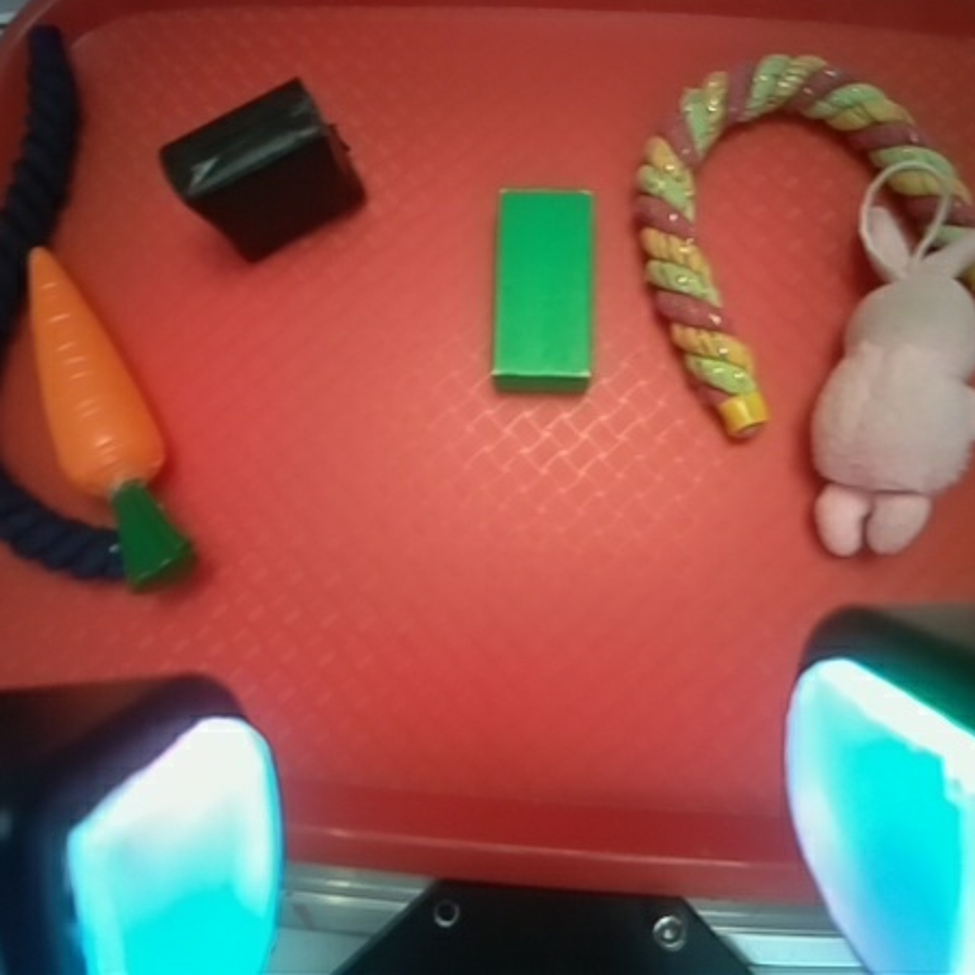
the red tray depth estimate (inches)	8
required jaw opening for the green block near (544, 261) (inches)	1
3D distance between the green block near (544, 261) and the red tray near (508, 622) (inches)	4
